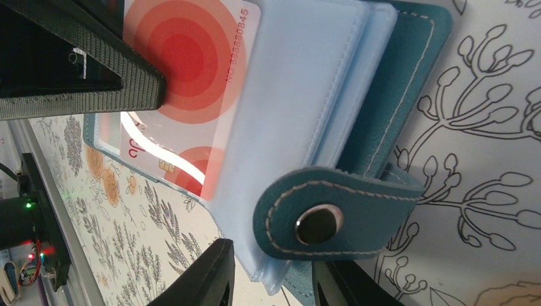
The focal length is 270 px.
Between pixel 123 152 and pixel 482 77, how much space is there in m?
0.142

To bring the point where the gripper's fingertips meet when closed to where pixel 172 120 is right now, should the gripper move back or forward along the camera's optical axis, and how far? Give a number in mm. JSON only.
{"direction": "forward", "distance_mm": 25}

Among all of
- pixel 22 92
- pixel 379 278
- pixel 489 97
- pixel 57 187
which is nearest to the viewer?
pixel 489 97

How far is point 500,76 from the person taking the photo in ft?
0.209

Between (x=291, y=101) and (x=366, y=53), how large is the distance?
2.5 cm

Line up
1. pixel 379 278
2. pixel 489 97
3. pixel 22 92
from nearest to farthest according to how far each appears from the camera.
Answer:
pixel 489 97
pixel 379 278
pixel 22 92

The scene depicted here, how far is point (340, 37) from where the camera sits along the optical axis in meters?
0.073

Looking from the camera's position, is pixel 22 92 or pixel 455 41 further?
pixel 22 92

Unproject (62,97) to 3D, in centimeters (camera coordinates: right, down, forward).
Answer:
(-8.6, -2.4, 11.2)

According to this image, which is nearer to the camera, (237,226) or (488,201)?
(488,201)

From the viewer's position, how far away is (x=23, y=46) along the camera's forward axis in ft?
0.369

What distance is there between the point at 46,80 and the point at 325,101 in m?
0.129

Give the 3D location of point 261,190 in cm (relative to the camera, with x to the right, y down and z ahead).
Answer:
(-0.3, 1.2, 9.7)

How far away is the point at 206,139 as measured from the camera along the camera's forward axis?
0.385 feet

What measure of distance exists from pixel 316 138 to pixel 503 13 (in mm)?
52

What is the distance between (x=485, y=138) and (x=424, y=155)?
1.4 centimetres

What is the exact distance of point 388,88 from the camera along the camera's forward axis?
0.075 m

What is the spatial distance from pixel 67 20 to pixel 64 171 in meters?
0.272

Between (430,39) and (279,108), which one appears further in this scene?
(279,108)

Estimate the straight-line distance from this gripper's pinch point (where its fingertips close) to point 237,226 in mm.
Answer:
20

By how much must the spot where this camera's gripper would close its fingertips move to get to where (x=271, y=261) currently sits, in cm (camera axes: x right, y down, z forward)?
(-0.2, 0.3, -0.1)

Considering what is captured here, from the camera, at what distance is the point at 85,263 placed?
0.294 m

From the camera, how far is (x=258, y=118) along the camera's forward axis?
96 mm

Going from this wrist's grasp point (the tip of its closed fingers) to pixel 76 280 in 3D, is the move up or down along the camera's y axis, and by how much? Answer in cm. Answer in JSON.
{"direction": "down", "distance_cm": 10.9}

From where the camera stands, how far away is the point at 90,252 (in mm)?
276

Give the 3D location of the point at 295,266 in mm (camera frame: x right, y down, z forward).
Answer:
(9, 42, 104)

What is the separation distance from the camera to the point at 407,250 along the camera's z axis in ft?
0.264
